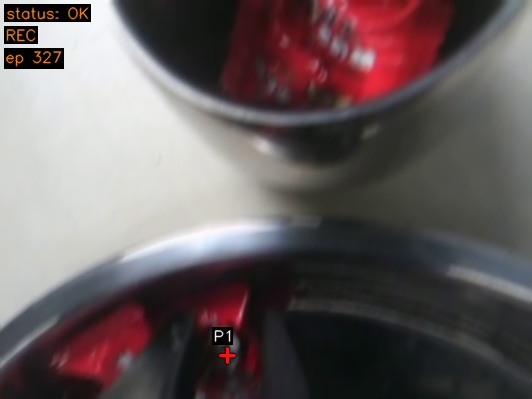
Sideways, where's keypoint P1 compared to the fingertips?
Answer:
0.1 cm left
